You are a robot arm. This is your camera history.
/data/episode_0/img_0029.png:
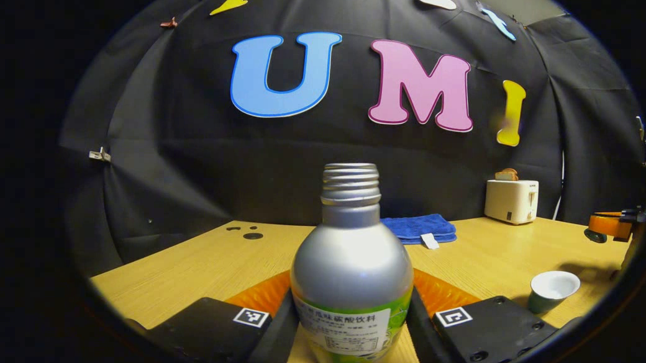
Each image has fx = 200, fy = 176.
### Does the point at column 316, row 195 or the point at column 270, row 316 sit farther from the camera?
Farther: the point at column 316, row 195

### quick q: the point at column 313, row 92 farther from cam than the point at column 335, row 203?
yes

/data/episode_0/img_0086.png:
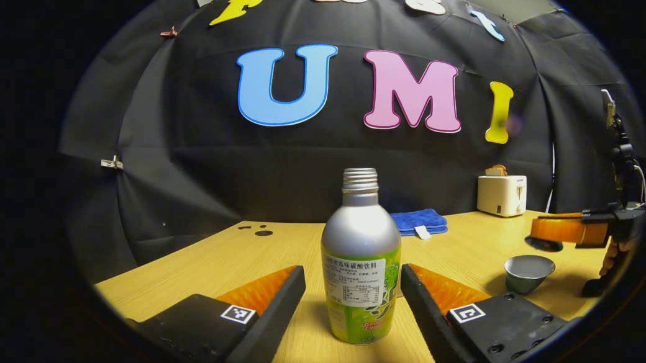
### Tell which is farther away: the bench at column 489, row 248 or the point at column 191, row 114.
I think the point at column 191, row 114.

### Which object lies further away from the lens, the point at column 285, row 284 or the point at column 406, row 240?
The point at column 406, row 240 is further away.

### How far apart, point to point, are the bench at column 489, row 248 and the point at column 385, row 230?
My estimate is 15.0 inches.

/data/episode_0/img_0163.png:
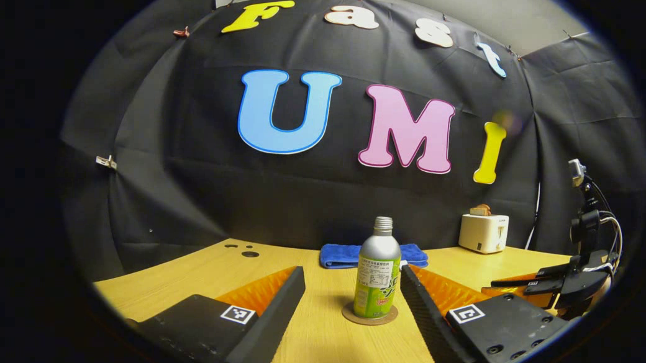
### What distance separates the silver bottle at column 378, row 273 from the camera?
Approximately 9.3 inches.

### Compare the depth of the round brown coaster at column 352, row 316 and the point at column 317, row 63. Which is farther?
That would be the point at column 317, row 63.

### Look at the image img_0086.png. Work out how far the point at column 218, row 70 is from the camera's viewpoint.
20.7 inches or so.

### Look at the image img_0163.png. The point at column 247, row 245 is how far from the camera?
Looks like 24.5 inches.

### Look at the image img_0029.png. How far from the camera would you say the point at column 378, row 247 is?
3.3 inches.

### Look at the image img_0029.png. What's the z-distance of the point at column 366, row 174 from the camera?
About 3.6 inches from the camera.

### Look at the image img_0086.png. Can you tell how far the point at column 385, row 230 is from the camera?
Looks like 5.1 inches.

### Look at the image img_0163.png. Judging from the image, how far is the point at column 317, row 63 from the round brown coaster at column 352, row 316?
My estimate is 31.1 inches.

